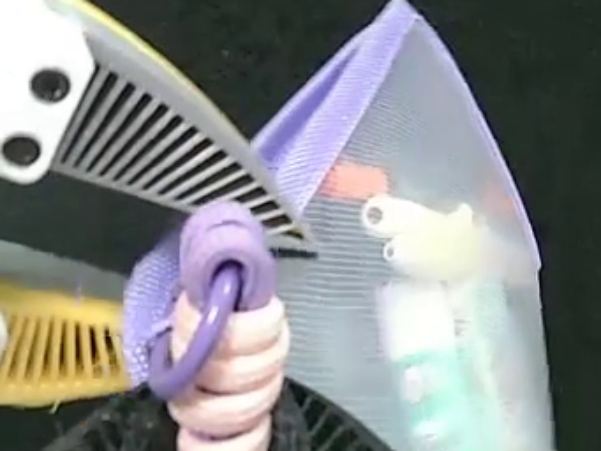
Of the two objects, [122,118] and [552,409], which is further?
[552,409]

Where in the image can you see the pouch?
(455, 298)

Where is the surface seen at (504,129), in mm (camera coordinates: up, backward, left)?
(40, -342, -86)

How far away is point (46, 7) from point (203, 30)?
8.29 inches

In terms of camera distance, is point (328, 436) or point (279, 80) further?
point (279, 80)

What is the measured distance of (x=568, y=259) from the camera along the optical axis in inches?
13.26

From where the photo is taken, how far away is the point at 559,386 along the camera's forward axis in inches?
12.80

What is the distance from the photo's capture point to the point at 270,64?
1.073ft

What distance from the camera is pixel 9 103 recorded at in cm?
11.9

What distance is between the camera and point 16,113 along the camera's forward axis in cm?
12.1

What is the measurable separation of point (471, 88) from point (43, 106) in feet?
0.819

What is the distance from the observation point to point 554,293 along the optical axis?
332 millimetres

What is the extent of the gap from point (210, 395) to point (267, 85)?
224 millimetres

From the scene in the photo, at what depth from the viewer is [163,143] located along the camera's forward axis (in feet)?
0.476

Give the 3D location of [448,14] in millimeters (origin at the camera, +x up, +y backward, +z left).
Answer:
(88, -346, -62)

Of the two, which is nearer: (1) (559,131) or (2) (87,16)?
(2) (87,16)

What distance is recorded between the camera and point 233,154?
0.153m
